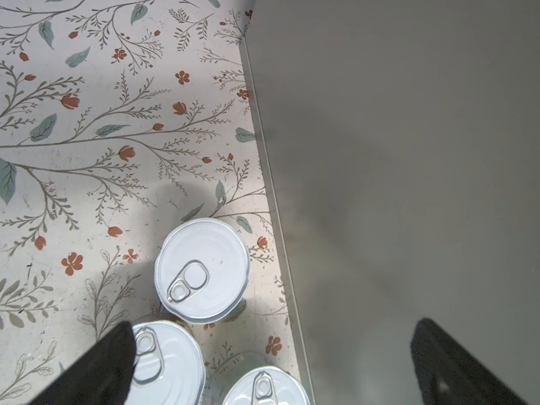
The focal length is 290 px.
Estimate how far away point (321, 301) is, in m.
0.25
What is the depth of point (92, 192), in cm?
27.6
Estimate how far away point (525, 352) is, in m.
0.11
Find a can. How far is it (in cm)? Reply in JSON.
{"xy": [203, 262], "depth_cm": 23.4}
